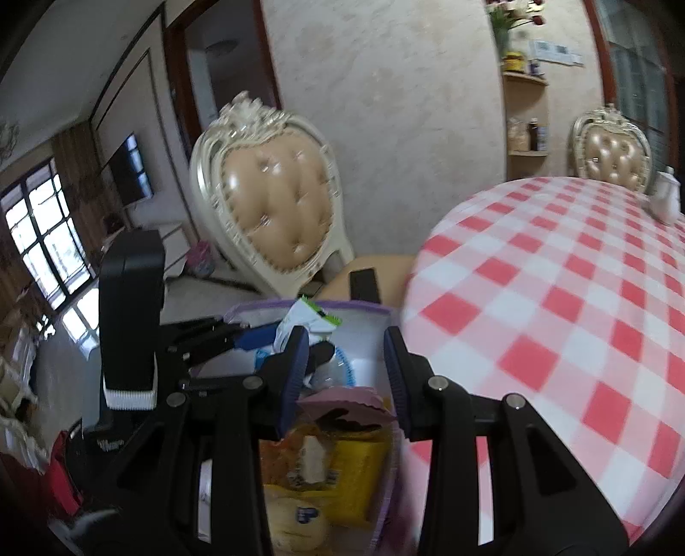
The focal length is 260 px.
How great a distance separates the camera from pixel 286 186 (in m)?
0.643

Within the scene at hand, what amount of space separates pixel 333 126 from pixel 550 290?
1.112 meters

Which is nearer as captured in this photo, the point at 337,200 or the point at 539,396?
the point at 539,396

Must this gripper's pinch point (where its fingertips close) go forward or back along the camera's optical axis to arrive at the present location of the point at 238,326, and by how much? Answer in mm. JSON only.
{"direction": "forward", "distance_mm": 62}

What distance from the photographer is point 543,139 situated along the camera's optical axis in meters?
0.847

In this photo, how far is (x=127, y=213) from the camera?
8.868ft

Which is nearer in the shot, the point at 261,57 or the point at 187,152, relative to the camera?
the point at 261,57

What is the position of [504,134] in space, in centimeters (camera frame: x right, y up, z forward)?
(62.3, 52.4, 79.6)

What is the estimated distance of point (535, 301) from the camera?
0.840 feet

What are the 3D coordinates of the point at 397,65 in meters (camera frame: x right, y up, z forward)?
(0.211, 0.814, 0.813)

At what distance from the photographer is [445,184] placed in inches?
40.49

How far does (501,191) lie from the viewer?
1.836 ft

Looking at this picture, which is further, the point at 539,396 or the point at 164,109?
the point at 164,109

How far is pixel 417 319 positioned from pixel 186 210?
237.1 centimetres

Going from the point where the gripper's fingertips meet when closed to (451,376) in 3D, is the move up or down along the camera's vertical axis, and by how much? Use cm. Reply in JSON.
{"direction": "down", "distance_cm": 6.2}

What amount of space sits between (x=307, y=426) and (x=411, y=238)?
109.1 centimetres

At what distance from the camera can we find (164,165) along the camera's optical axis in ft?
6.026

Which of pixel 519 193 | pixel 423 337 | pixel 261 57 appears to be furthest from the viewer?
pixel 261 57

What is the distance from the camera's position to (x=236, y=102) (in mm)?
573

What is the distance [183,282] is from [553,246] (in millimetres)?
2485

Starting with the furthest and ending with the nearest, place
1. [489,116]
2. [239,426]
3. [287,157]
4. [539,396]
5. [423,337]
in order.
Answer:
[489,116] → [287,157] → [423,337] → [539,396] → [239,426]

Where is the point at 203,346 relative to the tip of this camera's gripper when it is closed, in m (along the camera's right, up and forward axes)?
(-0.104, -0.020, 0.037)

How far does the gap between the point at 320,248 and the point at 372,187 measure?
51.1cm

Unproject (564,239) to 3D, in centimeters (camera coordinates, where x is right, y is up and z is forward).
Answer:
(38.8, 5.1, 34.5)

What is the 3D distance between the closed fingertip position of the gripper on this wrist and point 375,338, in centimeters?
23.8

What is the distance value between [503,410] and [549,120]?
148.6 centimetres

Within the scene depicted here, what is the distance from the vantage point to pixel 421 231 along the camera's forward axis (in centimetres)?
120.2
